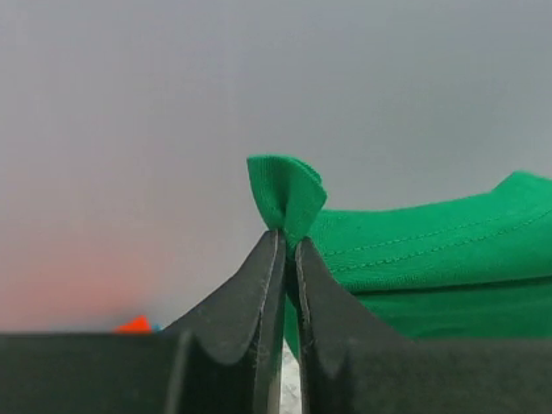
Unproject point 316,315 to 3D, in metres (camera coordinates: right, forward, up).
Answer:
(0.007, 0.087, -0.018)

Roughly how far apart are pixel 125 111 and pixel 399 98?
1.040 feet

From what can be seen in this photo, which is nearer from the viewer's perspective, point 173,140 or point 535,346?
point 535,346

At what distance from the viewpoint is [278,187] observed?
147 mm

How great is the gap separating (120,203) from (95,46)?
0.615 ft

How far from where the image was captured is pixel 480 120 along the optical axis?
2.214 feet

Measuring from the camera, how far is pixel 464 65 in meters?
0.612

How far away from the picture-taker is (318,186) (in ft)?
0.472

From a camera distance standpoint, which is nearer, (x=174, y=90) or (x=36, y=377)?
(x=36, y=377)

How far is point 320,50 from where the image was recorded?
548mm

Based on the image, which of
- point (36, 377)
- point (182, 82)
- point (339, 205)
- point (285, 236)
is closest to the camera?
point (36, 377)

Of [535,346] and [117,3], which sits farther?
[117,3]

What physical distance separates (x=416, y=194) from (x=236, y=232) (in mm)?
261

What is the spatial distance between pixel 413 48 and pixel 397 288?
491mm

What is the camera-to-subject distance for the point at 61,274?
63.5cm

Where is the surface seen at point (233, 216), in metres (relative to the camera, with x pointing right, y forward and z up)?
(-0.053, 0.658, -0.012)

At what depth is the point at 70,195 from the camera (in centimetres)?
56.9

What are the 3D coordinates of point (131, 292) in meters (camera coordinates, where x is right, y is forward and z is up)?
(-0.190, 0.688, -0.111)

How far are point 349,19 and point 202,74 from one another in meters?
0.166

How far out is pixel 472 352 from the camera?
0.109 feet

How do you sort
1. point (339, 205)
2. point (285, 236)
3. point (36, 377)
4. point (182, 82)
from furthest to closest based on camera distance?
point (339, 205)
point (182, 82)
point (285, 236)
point (36, 377)

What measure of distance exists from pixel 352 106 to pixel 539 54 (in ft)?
0.844

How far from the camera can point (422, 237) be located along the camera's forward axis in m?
0.156
